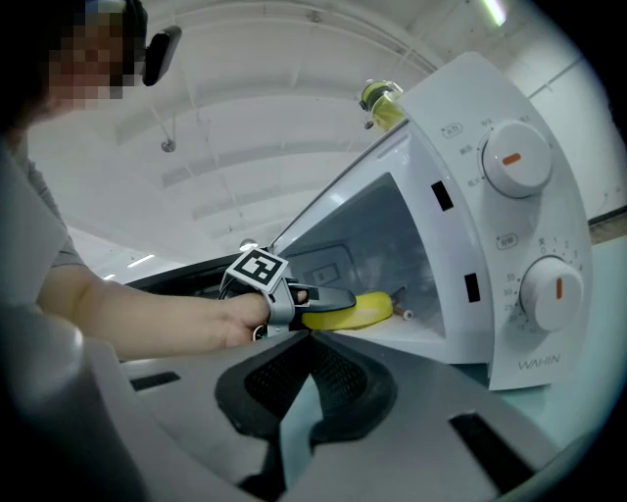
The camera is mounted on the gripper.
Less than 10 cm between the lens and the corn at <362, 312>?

No.

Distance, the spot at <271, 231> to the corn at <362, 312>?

Around 571.5 cm.

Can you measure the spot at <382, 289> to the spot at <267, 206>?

Around 471.0 cm.

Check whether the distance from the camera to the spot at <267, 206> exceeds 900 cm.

No.

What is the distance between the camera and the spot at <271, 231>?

Around 558.6 cm.

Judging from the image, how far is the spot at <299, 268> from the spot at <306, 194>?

Around 479.0 cm.

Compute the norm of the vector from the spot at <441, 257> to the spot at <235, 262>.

Around 22.9 cm.

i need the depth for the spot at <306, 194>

Around 469.1 cm.

